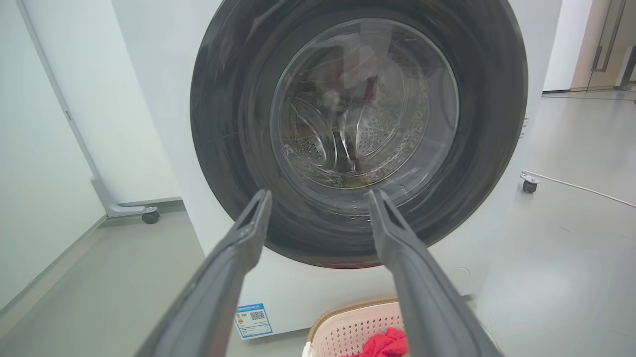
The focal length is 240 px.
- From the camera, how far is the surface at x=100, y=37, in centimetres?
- 78.5 cm.
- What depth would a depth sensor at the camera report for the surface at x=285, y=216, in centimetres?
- 38.7 cm.
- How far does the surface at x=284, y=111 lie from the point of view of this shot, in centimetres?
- 34.6 cm.
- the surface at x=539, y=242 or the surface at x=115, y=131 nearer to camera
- The surface at x=539, y=242.
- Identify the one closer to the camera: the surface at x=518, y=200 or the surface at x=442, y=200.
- The surface at x=442, y=200.
